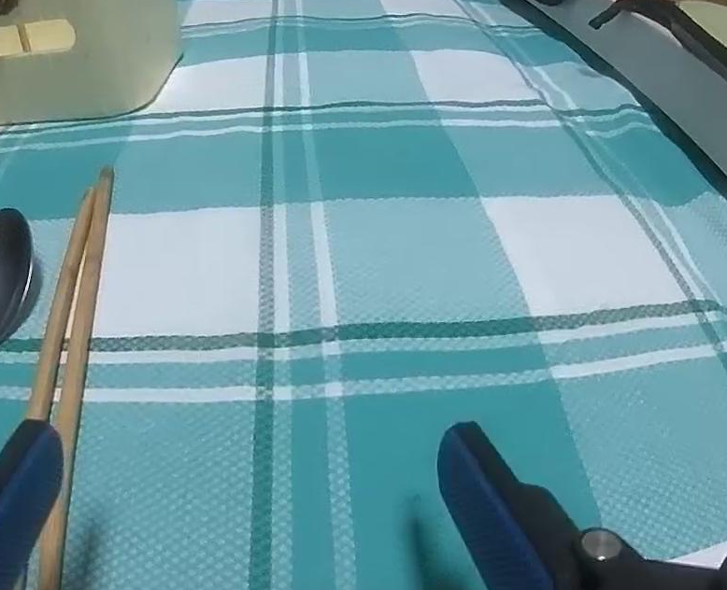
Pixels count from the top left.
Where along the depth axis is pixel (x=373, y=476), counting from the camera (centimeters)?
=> 15.9 cm
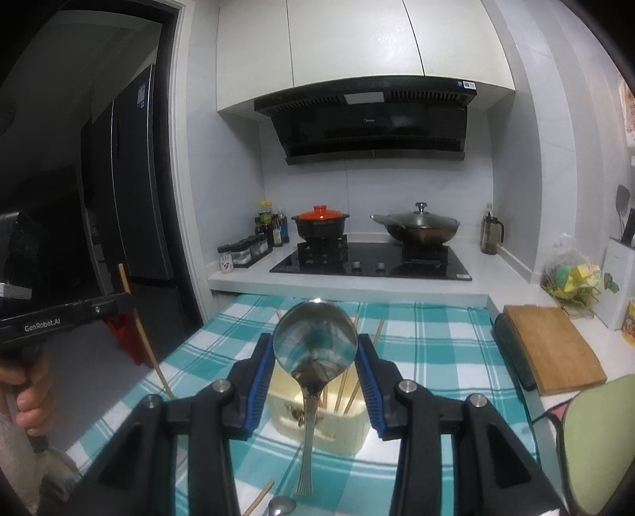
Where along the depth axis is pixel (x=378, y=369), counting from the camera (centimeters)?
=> 9.3 cm
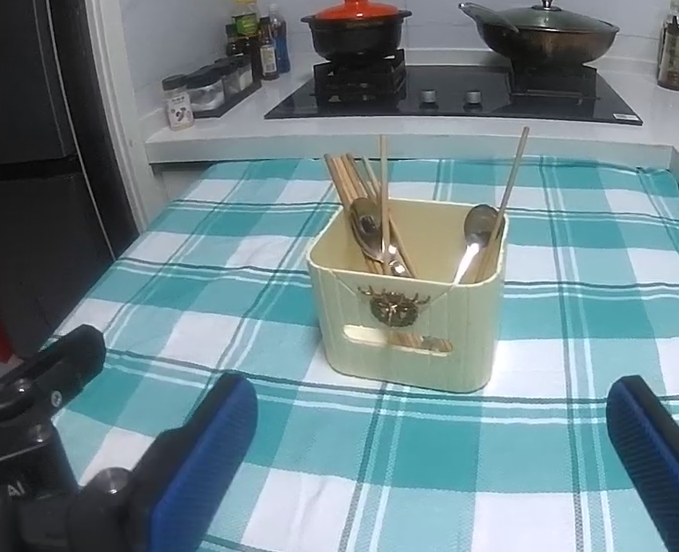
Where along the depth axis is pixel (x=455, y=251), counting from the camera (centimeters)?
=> 48.4 cm
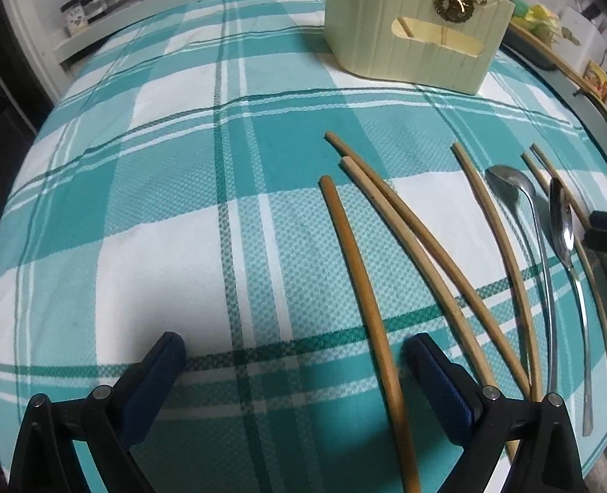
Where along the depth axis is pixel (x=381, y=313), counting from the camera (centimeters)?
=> 11.3 cm
